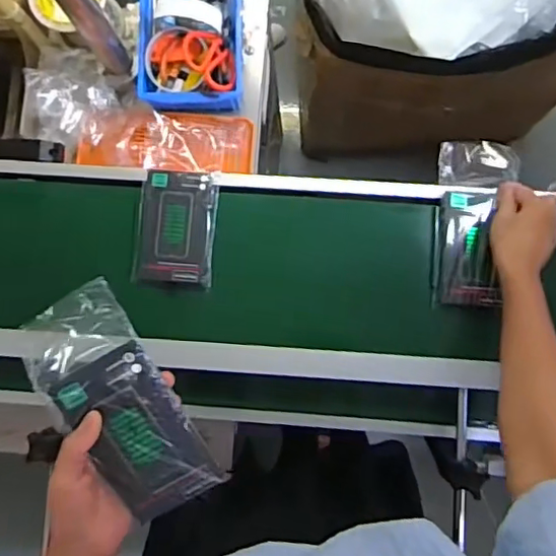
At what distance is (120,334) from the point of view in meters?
0.448

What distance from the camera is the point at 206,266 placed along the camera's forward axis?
705mm

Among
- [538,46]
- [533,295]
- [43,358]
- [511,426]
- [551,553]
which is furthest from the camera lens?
[538,46]

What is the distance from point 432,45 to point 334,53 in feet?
0.510

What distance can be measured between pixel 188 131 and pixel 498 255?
39.5cm

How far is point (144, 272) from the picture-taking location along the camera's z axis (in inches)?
27.47

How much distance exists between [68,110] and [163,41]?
0.157 metres

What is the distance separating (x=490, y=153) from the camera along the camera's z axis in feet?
2.262

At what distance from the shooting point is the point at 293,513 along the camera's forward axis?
22.75 inches

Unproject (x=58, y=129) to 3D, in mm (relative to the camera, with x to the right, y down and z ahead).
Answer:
(-298, -201, 805)

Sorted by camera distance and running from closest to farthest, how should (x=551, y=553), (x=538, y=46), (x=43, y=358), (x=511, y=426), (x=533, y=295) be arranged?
(x=551, y=553) < (x=43, y=358) < (x=511, y=426) < (x=533, y=295) < (x=538, y=46)

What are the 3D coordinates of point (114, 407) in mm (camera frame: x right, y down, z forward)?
(-125, 99, 453)

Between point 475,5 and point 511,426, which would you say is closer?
point 511,426

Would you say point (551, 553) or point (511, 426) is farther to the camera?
point (511, 426)

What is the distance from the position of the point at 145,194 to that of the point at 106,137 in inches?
5.69

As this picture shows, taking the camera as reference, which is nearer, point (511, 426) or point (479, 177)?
point (511, 426)

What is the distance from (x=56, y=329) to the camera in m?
0.457

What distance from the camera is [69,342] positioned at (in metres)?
0.450

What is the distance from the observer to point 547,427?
1.645ft

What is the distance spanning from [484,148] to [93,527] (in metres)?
0.565

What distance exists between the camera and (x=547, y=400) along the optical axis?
1.689 feet

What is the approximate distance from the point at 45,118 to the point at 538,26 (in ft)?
2.633

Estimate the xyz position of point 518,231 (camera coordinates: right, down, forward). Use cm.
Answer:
(25.5, -4.9, 62.7)
